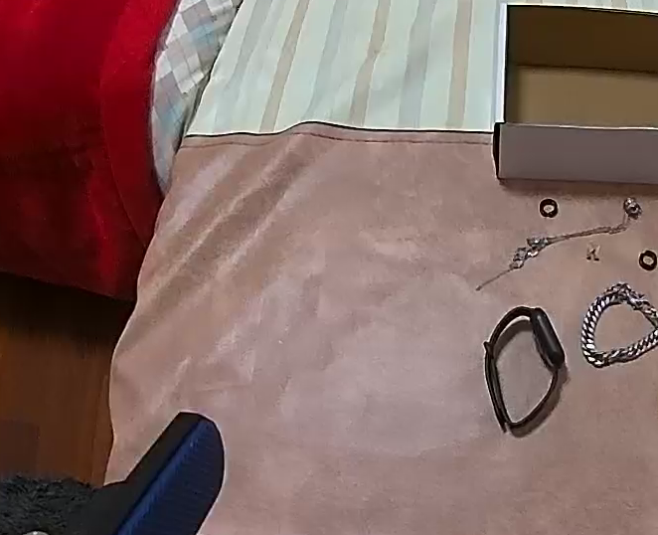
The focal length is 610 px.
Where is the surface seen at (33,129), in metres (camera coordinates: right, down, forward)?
(-0.308, -0.131, 0.560)

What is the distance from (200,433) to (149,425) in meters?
0.342

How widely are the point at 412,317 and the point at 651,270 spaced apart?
0.570 ft

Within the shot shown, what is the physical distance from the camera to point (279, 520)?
14.93 inches

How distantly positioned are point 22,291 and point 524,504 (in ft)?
3.343

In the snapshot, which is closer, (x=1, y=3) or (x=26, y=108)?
(x=26, y=108)

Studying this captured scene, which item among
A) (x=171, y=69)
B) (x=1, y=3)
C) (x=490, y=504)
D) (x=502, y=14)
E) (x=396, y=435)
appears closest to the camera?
(x=490, y=504)

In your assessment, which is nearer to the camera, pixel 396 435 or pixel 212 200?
pixel 396 435

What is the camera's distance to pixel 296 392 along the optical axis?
41.3 cm

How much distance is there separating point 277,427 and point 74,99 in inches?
14.12

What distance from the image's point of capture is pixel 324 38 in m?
0.545

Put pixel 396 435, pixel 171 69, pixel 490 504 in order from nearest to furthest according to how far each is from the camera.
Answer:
pixel 490 504, pixel 396 435, pixel 171 69

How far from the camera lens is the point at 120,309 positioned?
1.003m

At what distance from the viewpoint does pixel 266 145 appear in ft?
1.651

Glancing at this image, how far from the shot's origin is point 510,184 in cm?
44.0

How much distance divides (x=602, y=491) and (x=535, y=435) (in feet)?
0.190

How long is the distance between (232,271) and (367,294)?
107 mm

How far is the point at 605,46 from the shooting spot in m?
0.439

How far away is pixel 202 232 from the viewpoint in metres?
0.481

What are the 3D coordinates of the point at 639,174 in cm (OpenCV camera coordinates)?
(22.8, -6.9, 40.5)

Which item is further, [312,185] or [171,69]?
[171,69]

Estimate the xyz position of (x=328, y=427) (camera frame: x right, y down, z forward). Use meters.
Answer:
(-0.003, 0.106, 0.398)

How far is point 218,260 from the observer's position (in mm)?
469
